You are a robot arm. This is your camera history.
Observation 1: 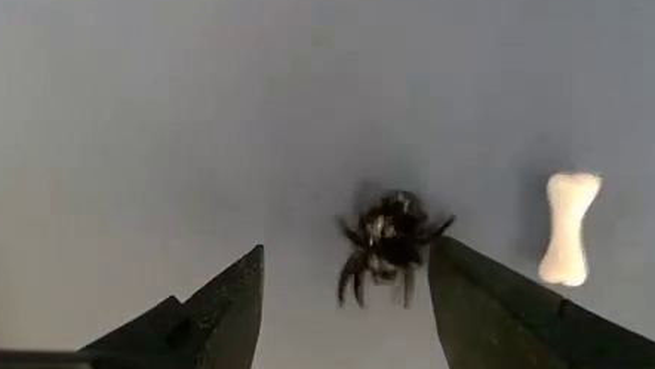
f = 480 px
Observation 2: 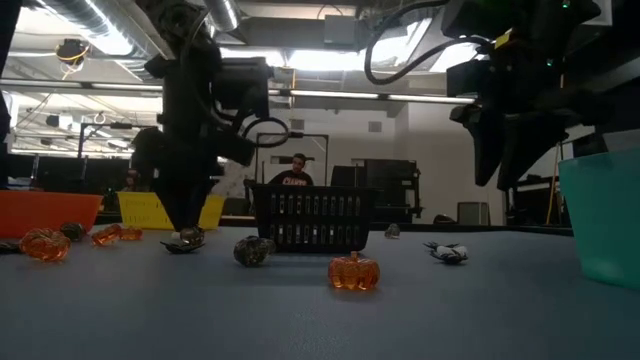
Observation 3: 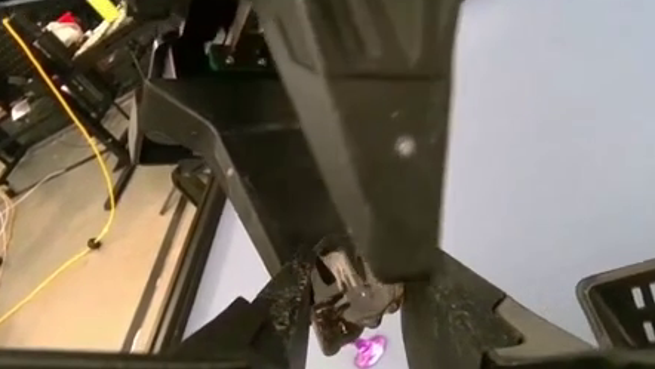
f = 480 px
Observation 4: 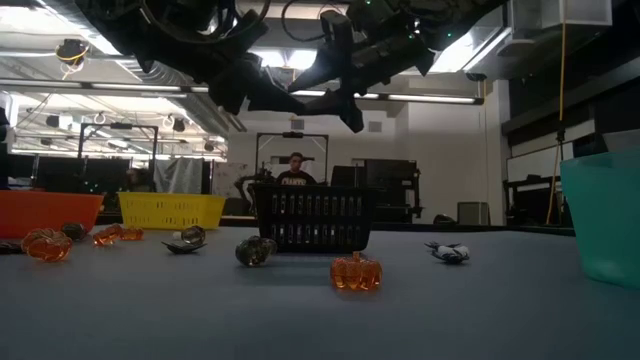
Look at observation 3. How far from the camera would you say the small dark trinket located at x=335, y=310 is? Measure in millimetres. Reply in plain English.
Maybe 100 mm.
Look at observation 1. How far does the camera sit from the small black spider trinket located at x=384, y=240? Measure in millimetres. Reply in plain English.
Maybe 108 mm.
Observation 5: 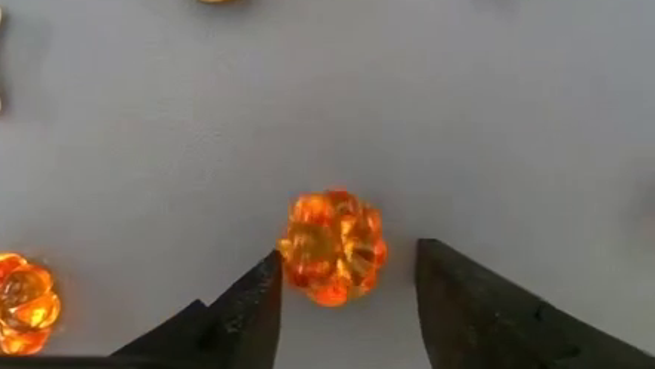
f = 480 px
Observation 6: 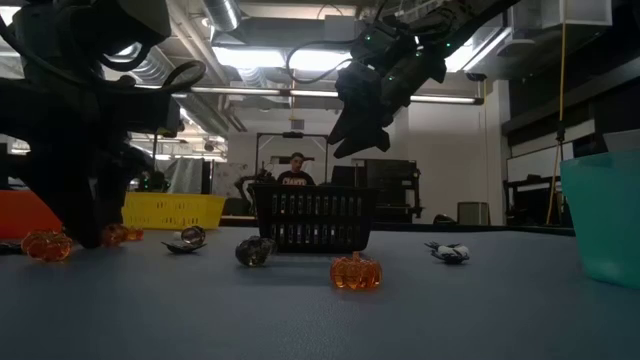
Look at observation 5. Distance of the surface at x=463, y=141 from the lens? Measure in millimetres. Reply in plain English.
The surface at x=463, y=141 sits about 109 mm away.
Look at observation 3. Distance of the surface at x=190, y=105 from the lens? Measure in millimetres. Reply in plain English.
About 126 mm.
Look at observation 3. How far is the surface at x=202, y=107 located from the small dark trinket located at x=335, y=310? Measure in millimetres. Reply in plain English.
Straight line: 64 mm.
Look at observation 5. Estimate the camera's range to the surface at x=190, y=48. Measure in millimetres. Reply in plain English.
The depth is 104 mm.
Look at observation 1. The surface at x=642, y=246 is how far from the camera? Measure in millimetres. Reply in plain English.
Close to 108 mm.
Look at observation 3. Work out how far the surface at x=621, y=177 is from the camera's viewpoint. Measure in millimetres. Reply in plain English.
The surface at x=621, y=177 sits about 302 mm away.
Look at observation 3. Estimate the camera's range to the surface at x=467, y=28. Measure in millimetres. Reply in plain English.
Maybe 499 mm.
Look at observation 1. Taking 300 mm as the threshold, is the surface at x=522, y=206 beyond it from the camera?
no
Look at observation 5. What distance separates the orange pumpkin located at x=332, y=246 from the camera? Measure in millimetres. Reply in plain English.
97 mm from the camera.
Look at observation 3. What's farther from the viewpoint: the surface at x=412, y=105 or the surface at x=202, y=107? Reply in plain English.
The surface at x=202, y=107, by depth.
